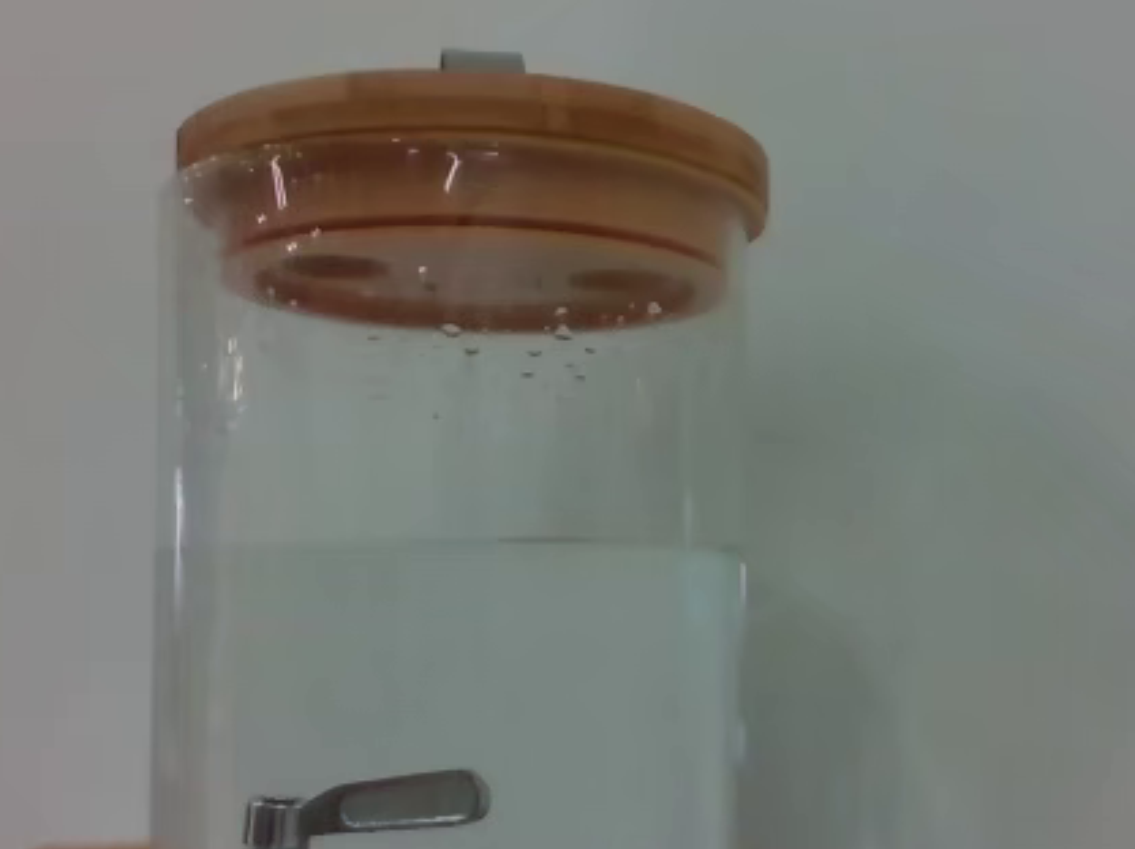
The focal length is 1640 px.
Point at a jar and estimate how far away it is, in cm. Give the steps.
Pixel: (450, 428)
Edge pixels: (160, 564), (742, 575)
Span in pixels = sqrt((742 - 160)^2 + (575 - 564)^2) = 582 px
Real span: about 14.3 cm
Distance from the camera = focal length * real span / span in pixels = 1640 * 14.3 / 582 = 40.3 cm
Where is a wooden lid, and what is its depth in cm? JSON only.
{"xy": [529, 107], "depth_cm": 36.4}
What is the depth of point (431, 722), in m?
0.367
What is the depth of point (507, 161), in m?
0.369
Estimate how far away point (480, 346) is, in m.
0.379
